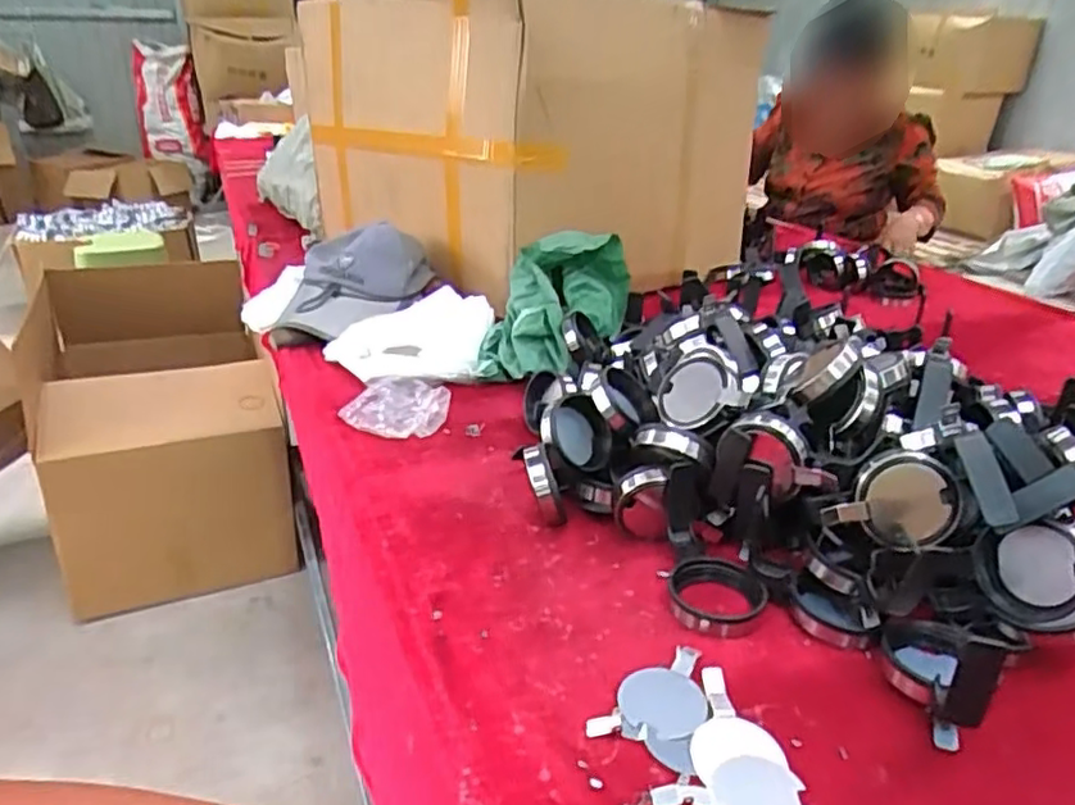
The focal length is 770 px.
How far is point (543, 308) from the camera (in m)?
0.922
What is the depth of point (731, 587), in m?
0.573
